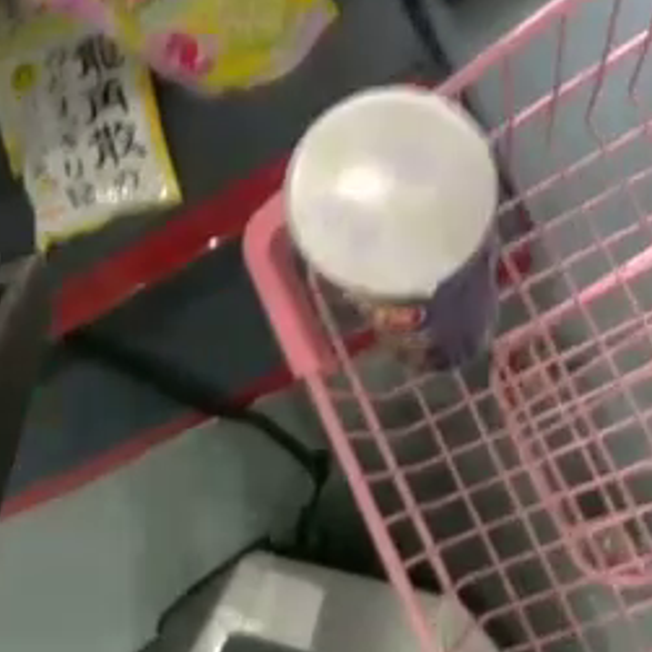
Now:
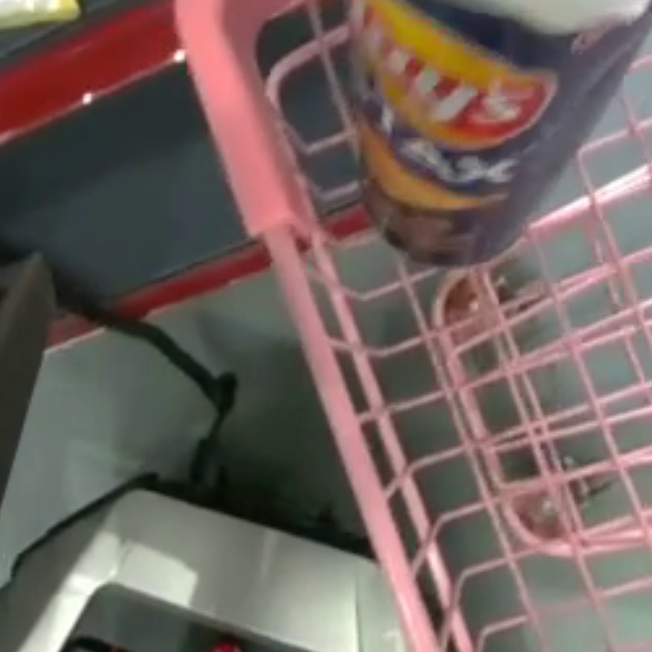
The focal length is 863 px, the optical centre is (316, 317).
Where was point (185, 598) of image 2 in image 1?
[302, 642]
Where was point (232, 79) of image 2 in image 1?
[277, 288]
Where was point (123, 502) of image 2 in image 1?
[245, 564]
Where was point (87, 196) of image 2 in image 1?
[195, 309]
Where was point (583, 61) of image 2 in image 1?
[426, 301]
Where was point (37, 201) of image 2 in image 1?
[155, 316]
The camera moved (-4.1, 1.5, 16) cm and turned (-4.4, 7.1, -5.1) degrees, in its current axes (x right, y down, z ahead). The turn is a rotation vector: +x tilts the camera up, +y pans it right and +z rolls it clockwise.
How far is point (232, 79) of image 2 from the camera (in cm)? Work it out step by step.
In image 1: (277, 288)
Lens distortion: small
With the camera's turn undone = (277, 288) rotated by (4.4, -7.1, 5.1) degrees = (174, 212)
Disparity in y = 212 - 79 = 133 px
Pixels from centre = 212 - 317 = -105 px
Depth = (focal length · move down - pixels from centre · move ahead) / disparity = (863 · 1.5 - (-105) · 16) / 133 = (1294.5 - (-1680)) / 133 = 2974.5 / 133 = 22.4 cm
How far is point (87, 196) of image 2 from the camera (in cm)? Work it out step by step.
In image 1: (195, 309)
Lens distortion: small
With the camera's turn undone = (195, 309) rotated by (4.4, -7.1, 5.1) degrees = (87, 226)
Disparity in y = 226 - 196 = 30 px
Pixels from centre = 226 - 317 = -91 px
Depth = (focal length · move down - pixels from centre · move ahead) / disparity = (863 · 1.5 - (-91) · 16) / 30 = (1294.5 - (-1456)) / 30 = 2750.5 / 30 = 91.7 cm
